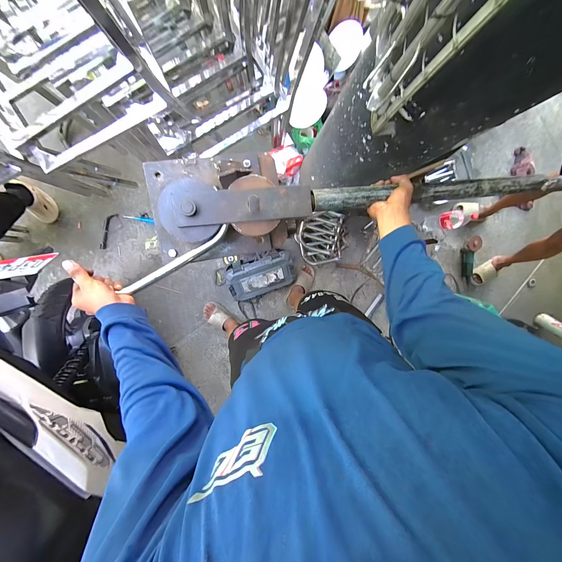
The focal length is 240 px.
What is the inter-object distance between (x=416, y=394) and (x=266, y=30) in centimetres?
116.9

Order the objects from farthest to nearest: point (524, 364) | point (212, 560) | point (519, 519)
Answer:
point (524, 364), point (212, 560), point (519, 519)

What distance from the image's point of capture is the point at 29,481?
2.277 ft

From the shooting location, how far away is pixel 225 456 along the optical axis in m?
0.237

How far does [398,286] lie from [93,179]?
4.964ft

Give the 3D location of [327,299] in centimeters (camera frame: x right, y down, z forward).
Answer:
(15.1, 6.0, 77.3)

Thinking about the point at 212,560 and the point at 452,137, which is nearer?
the point at 212,560

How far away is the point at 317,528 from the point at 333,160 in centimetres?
103.1

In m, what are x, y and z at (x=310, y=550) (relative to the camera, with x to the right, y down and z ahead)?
(0.018, 0.168, 0.148)

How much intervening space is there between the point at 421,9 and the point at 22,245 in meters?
1.876

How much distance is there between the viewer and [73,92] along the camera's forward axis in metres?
0.734

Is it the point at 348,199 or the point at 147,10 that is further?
the point at 147,10

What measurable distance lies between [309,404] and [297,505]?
88 mm

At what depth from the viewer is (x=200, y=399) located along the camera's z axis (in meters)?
0.424

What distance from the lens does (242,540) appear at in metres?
0.166

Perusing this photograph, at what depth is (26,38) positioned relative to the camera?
27.38 inches

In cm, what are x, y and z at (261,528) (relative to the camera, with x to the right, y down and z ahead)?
(-1.4, 17.4, 16.7)

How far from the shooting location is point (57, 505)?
73.9 cm

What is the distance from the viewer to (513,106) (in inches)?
18.07

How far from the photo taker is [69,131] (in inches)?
48.75

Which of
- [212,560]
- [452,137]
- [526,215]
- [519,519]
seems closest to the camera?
[519,519]

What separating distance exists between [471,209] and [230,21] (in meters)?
1.599

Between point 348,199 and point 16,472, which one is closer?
point 348,199
